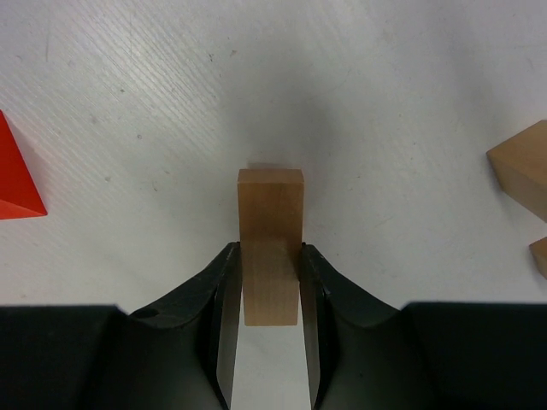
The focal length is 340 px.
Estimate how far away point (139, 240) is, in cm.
15.8
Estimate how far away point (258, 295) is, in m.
0.146
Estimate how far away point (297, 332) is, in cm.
19.3
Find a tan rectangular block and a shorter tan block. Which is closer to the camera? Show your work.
Tan rectangular block: pixel (270, 194), depth ≈ 12.4 cm
Shorter tan block: pixel (538, 248), depth ≈ 16.4 cm
Depths: 12.4 < 16.4
Closer to the camera: tan rectangular block
